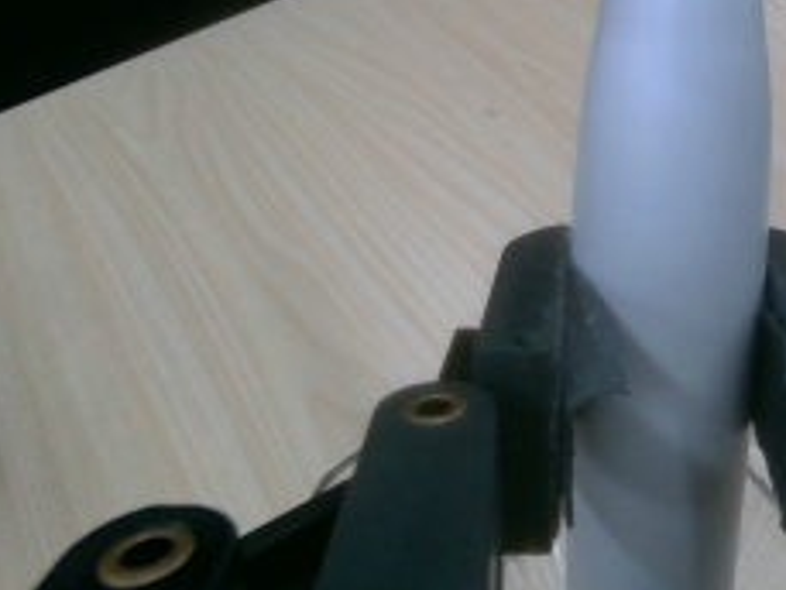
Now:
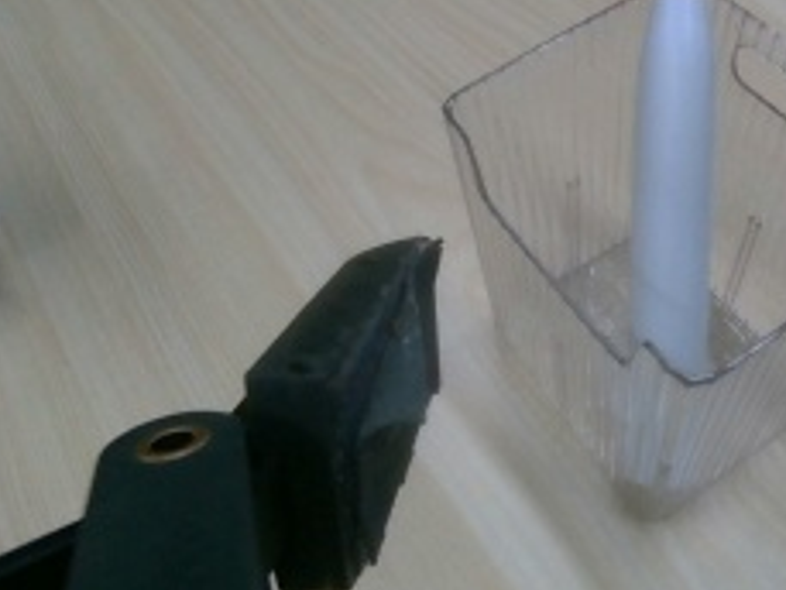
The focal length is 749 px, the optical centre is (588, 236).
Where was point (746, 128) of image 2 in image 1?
hidden
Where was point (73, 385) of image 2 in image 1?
out of view
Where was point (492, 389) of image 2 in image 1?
out of view
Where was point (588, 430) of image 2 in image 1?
out of view
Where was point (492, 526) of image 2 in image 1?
out of view
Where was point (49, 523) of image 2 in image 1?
out of view
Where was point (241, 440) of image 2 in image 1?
on the gripper
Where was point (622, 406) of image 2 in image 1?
out of view
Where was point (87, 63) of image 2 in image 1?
[34, 261]
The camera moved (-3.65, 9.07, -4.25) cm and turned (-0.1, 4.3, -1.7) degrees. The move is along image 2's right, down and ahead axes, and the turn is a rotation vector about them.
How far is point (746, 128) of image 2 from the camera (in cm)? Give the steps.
In image 1: hidden, so can't triangulate
Depth by eye ≈ 23.5 cm
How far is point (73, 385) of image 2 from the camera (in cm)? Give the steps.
In image 1: out of view, so can't triangulate
Depth by eye ≈ 26.4 cm
